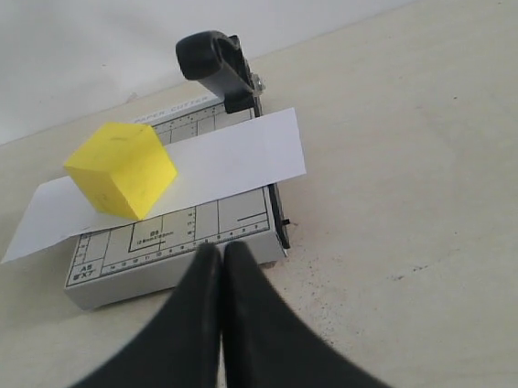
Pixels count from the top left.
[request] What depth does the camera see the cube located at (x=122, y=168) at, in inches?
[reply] 14.2 inches
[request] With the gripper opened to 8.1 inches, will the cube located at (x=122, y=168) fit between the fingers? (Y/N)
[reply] Y
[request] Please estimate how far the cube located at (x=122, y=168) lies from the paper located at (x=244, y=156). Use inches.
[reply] 4.3 inches
